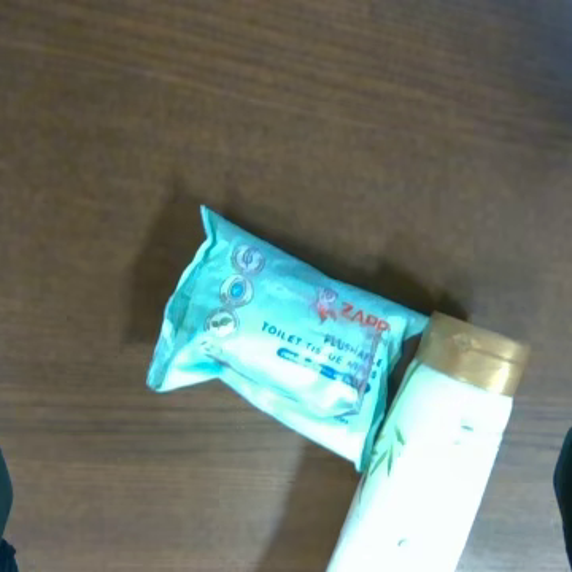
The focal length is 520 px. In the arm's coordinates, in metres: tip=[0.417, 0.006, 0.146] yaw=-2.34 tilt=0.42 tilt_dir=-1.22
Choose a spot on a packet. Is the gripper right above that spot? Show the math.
Packet: at (272, 328)
Where the gripper would land: (211, 344)
Error right in the picture: about 0.026 m
Error up in the picture: about 0.007 m
Picture right, in the arm's axes = (cos(yaw), sin(yaw)) = (cos(-2.34), sin(-2.34)) = (-0.696, -0.718)
Picture up, in the arm's axes = (-sin(yaw), cos(yaw)) = (0.718, -0.696)
Move = error right * picture right + error up * picture up = 0.026 * (-0.696, -0.718) + 0.007 * (0.718, -0.696) = (-0.013, -0.024) m
New position = tip + move = (0.417, 0.006) + (-0.013, -0.024) = (0.404, -0.018) m
Length of the move = sqrt((-0.013)^2 + (-0.024)^2) = 0.027 m
Lined up (within 0.02 m)? 0.027 >= 0.02, so no
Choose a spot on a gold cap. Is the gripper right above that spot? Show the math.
Gold cap: at (463, 350)
Where the gripper would land: (211, 344)
Error right in the picture: about 0.113 m
Error up in the picture: about -0.005 m
Picture right, in the arm's axes = (cos(yaw), sin(yaw)) = (cos(-2.34), sin(-2.34)) = (-0.696, -0.718)
Picture up, in the arm's axes = (-sin(yaw), cos(yaw)) = (0.718, -0.696)
Move = error right * picture right + error up * picture up = 0.113 * (-0.696, -0.718) + (-0.005) * (0.718, -0.696) = (-0.082, -0.078) m
New position = tip + move = (0.417, 0.006) + (-0.082, -0.078) = (0.335, -0.072) m
Length of the move = sqrt((-0.082)^2 + (-0.078)^2) = 0.113 m
Lined up (within 0.02 m)? 0.113 >= 0.02, so no
